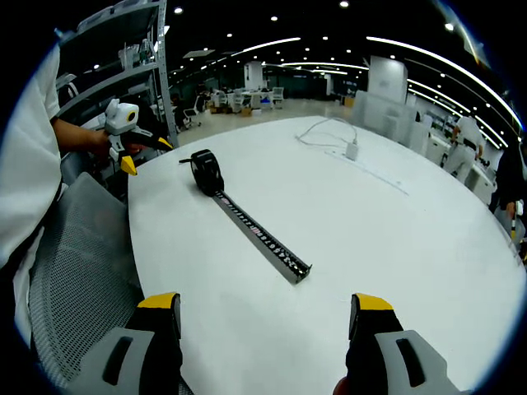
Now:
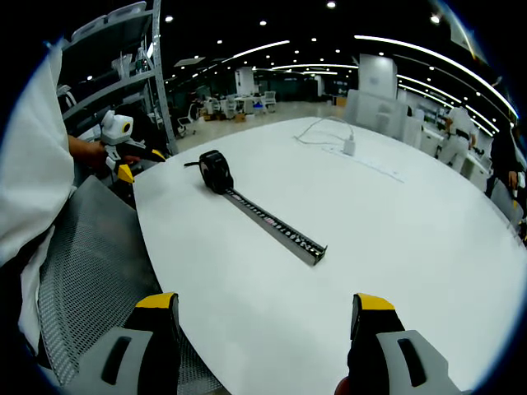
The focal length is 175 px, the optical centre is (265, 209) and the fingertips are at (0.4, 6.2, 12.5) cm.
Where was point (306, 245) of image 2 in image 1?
[290, 261]
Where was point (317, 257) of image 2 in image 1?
[299, 277]
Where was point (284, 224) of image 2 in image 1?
[270, 235]
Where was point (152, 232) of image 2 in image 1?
[141, 234]
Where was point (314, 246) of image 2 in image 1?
[298, 263]
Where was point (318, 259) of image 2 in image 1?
[300, 278]
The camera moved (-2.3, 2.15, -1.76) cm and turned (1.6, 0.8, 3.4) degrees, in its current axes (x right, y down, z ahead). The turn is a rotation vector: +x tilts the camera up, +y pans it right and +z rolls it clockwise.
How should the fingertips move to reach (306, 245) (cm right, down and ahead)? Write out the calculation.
Same point in image 1: (290, 261)
Lens distortion: small
Corrected for the turn = (290, 261) rotated by (-1.6, -0.8, -3.4) degrees = (291, 265)
Shift in y = 265 − 245 = 20 px
Pixels from centre = 265 − 209 = 56 px
Depth = (focal length × move down − pixels from centre × move ahead) ÷ shift = (175 × 2.15 − 56 × (-1.76)) ÷ 20 = (376.25 − (-98.56)) ÷ 20 = 474.81 ÷ 20 = 23.7 cm
Right of the camera ≈ 5.8 cm
Down from the camera ≈ 5.2 cm
Offset = (right, down, depth) − fingertips = (5.8, 5.2, 23.7) − (0.4, 6.2, 12.5) = (5.4, -1.0, 11.2) cm
Is that point where the fingertips would close? no
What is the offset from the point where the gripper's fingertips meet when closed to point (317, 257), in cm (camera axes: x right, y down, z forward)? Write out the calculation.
Same point in image 1: (299, 277)
Lens distortion: small
Corrected for the turn = (299, 277) rotated by (-1.6, -0.8, -3.4) degrees = (301, 280)
Shift in y = 280 − 257 = 23 px
Pixels from centre = 280 − 209 = 71 px
Depth = (focal length × move down − pixels from centre × move ahead) ÷ shift = (175 × 2.15 − 71 × (-1.76)) ÷ 23 = (376.25 − (-124.96)) ÷ 23 = 501.21 ÷ 23 = 21.8 cm
Right of the camera ≈ 6.8 cm
Down from the camera ≈ 6.5 cm
Offset = (right, down, depth) − fingertips = (6.8, 6.5, 21.8) − (0.4, 6.2, 12.5) = (6.4, 0.3, 9.3) cm
Is that point where the fingertips would close? no
